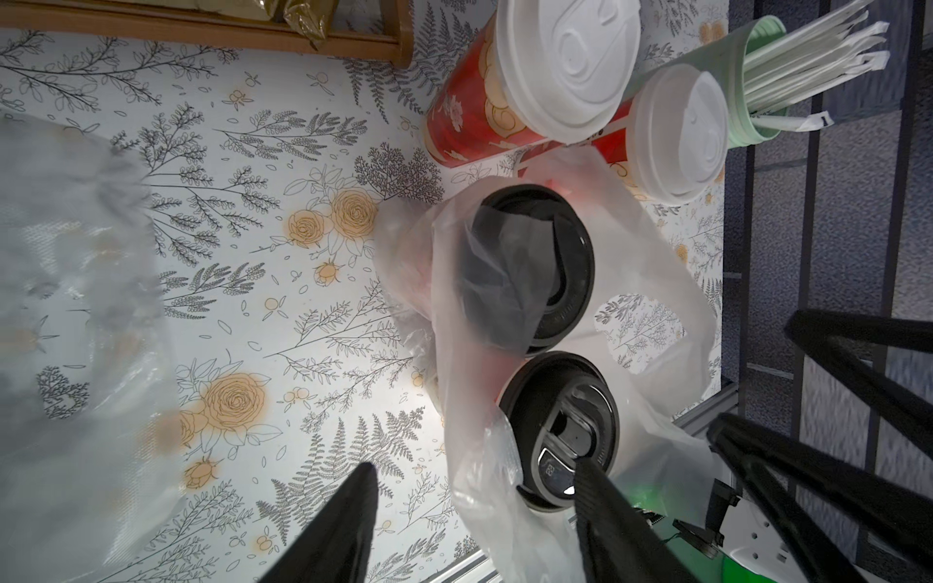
The gap between the jaw tips and the black lid at pixel [559, 403] is about 95 mm.
